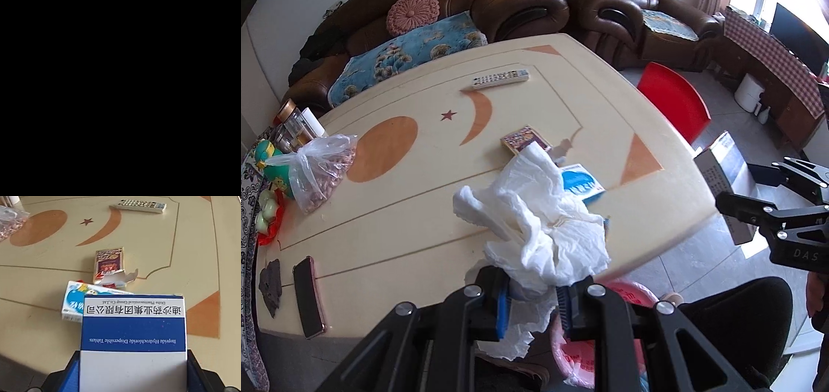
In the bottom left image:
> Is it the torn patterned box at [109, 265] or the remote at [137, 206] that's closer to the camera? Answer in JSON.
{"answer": "torn patterned box"}
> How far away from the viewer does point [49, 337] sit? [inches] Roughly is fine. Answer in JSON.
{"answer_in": 13}
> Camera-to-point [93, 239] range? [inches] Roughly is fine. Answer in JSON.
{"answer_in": 19}
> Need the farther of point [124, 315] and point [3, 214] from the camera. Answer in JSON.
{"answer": "point [3, 214]"}
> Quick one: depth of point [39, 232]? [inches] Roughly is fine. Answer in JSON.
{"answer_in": 22}
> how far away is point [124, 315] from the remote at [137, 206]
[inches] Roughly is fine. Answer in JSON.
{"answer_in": 19}
